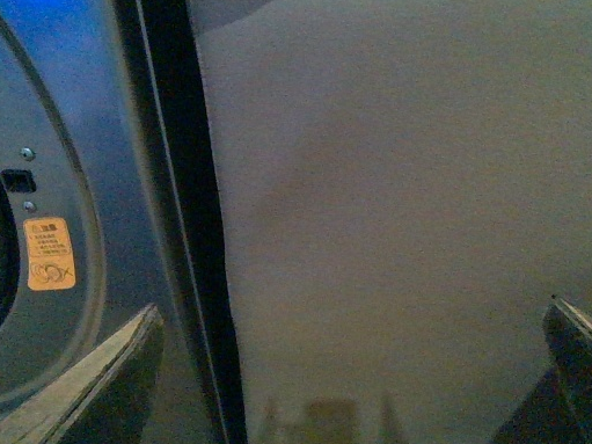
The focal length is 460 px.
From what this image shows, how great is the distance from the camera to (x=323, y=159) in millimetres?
279

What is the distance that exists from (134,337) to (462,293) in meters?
0.274

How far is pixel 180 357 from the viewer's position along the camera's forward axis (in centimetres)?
36.2

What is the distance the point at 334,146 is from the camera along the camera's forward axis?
0.895 feet

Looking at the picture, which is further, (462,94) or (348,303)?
(348,303)

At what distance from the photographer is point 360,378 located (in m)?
0.378

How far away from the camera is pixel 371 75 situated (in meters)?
0.248

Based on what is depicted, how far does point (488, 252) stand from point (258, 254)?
0.154 metres

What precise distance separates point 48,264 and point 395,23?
278 mm

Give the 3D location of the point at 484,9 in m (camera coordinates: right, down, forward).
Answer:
(0.095, -0.106, 0.225)

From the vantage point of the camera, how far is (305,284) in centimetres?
33.5

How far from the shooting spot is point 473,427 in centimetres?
39.0

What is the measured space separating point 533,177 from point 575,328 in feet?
0.674

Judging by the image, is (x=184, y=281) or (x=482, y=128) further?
(x=184, y=281)

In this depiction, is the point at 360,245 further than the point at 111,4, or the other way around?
the point at 360,245

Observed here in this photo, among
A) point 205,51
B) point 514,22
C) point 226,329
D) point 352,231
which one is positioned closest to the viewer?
point 514,22

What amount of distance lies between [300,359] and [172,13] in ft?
0.885

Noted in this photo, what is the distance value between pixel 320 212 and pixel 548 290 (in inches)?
6.48

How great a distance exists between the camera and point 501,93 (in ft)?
0.803

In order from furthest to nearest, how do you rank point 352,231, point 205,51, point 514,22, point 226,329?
point 226,329
point 352,231
point 205,51
point 514,22

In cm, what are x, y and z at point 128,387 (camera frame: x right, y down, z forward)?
(-3.1, 3.1, 8.6)

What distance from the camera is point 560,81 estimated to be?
0.783ft

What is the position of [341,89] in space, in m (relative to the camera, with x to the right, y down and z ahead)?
(0.025, -0.074, 0.254)
